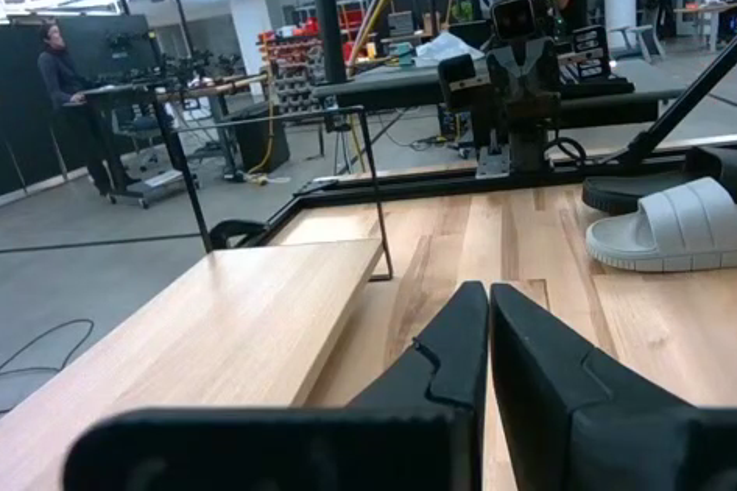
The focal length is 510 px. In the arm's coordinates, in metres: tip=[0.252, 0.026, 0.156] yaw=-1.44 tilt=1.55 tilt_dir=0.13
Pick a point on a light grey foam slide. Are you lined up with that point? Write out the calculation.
Light grey foam slide: at (691, 233)
Where the gripper would land if lowered straight down: below the picture
Error right in the picture ≈ 0.198 m
Error up in the picture ≈ 0.323 m
Picture right, in the arm's axes = (cos(yaw), sin(yaw)) = (cos(-1.44), sin(-1.44)) = (0.130, -0.991)
Picture up, in the arm's axes = (-sin(yaw), cos(yaw)) = (0.991, 0.130)
Move = error right × picture right + error up × picture up = 0.198 × (0.130, -0.991) + 0.323 × (0.991, 0.130) = (0.346, -0.154) m
New position = tip + move = (0.252, 0.026) + (0.346, -0.154) = (0.598, -0.128) m
Distance to move = √(0.346² + (-0.154)²) = 0.379 m
Lined up (within 0.02 m)? 0.379 ≥ 0.02, so no
